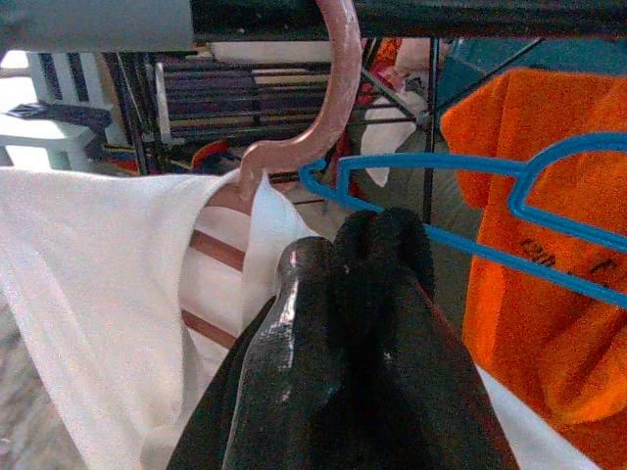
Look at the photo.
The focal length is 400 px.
Compute the depth of the point at (21, 119) in camera coordinates. Give it in millimetres. -> 1039
Find the depth of the point at (40, 133). Give it in millimetres. -> 1004
Report the depth value at the point at (264, 354). Give it in millimetres. -> 60
What depth would a depth sensor at the camera report for the point at (246, 33) (millimetres)? -> 92
Has the point at (200, 237) got more than 300 mm of space between it and the camera? -> No
What's the distance from my viewpoint to the point at (28, 452) (millimetres)? -> 733
Calculate the distance from the point at (40, 133) to the point at (257, 243). Give it in millimetres. -> 1162
